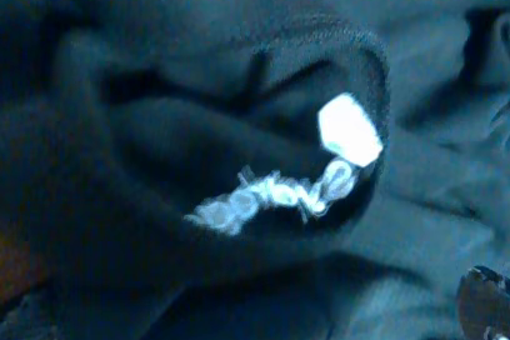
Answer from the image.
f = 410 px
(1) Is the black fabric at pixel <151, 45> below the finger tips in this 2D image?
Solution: No.
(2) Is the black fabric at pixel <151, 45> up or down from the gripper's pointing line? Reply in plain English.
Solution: To aim directly at the black fabric at pixel <151, 45>, the end effector must shift, in its own frame, up.
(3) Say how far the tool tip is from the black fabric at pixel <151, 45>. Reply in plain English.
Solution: Distance from the claw tips to the black fabric at pixel <151, 45> is estimated at 6.9 centimeters.
